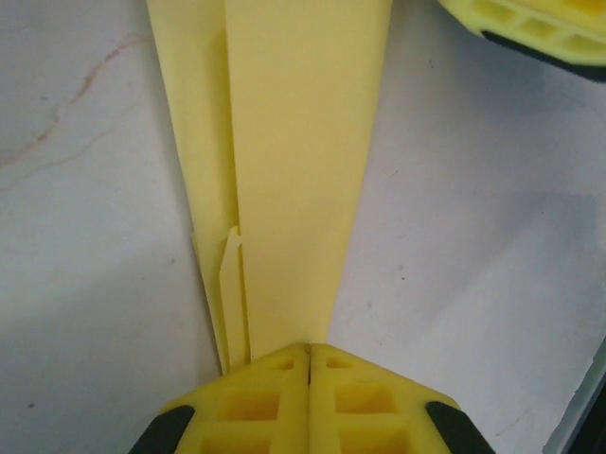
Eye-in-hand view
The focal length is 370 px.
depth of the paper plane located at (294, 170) roughly 8.3 cm
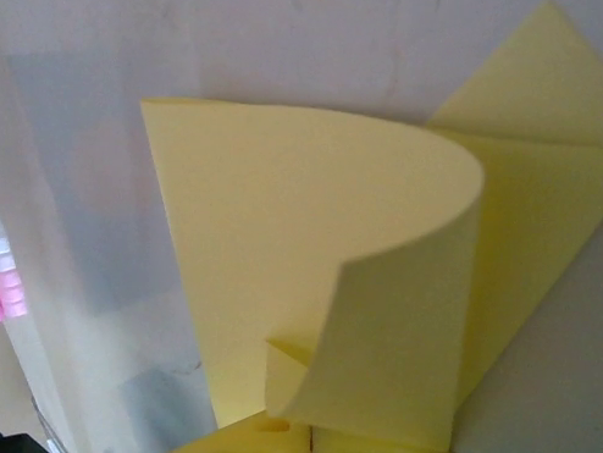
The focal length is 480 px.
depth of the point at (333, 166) roughly 6.3 cm
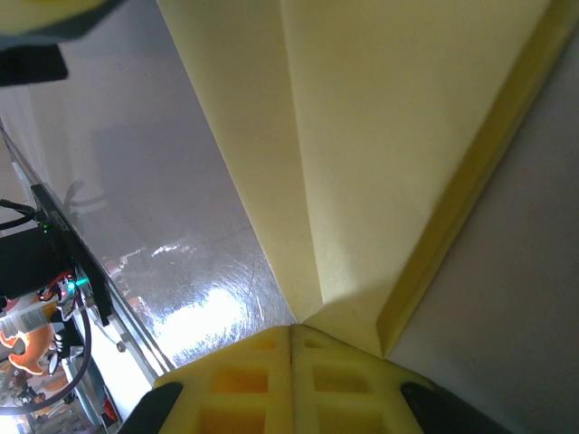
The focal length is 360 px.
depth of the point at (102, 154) roughly 17.5 cm
